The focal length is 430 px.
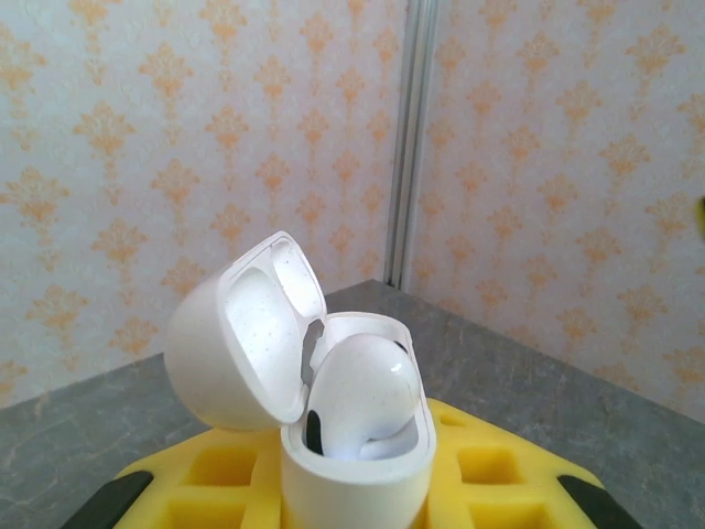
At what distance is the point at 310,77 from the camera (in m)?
0.61

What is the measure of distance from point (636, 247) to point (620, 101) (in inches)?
7.44

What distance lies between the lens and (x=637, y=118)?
53.8 cm

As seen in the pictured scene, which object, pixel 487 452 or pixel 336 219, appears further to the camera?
pixel 336 219

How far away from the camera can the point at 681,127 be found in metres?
0.51

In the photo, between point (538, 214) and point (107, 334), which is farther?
point (538, 214)

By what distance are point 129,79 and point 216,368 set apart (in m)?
0.50

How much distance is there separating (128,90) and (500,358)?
1.867 ft

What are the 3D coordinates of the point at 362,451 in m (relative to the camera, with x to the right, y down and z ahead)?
(0.002, 0.026, 0.061)

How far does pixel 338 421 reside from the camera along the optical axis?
0.06 m

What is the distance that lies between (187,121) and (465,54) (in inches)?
17.37

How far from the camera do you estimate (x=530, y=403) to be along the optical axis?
519 mm

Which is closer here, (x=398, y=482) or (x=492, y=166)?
(x=398, y=482)

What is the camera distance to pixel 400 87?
743 mm

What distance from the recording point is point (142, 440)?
0.43m

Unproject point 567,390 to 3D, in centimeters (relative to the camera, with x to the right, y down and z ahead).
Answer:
(28.1, 15.9, 54.7)

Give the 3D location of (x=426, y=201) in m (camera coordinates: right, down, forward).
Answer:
(0.146, -0.118, 0.794)

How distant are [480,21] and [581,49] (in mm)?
159

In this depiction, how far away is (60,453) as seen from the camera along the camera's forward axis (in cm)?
40.7

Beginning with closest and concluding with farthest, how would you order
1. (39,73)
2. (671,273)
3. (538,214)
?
1. (39,73)
2. (671,273)
3. (538,214)

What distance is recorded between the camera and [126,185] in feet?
1.59

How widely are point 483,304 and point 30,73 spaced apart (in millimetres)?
687

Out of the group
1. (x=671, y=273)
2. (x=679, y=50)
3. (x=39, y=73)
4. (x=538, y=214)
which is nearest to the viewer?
(x=39, y=73)
